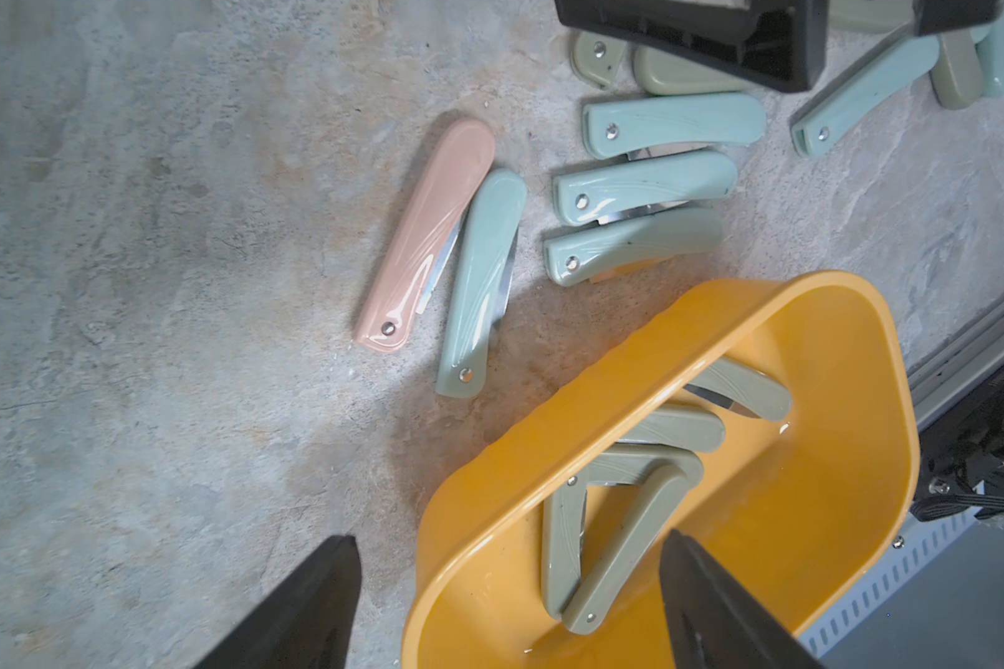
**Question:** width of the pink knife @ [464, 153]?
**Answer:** 0.9 inches

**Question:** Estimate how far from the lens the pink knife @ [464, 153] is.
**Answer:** 6.5 inches

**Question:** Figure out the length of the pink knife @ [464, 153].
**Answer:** 3.8 inches

